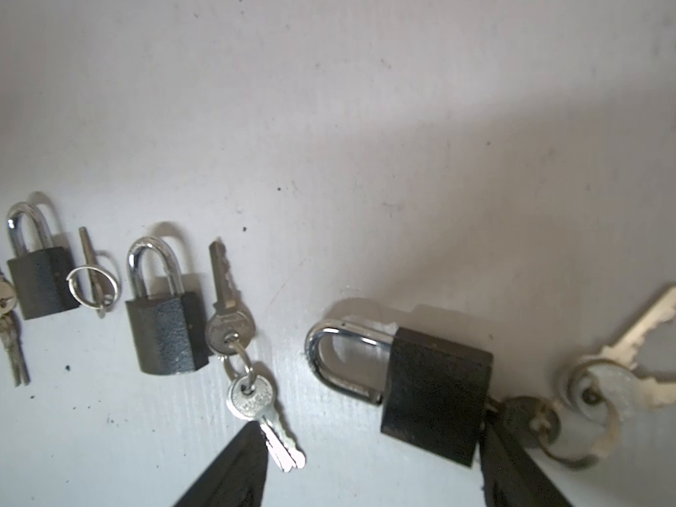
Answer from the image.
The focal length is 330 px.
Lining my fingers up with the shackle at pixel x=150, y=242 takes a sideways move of nine centimetres left.
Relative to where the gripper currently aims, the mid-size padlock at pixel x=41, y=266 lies fifteen centimetres left and one centimetre up.
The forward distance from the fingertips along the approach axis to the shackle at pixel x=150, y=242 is six centimetres.
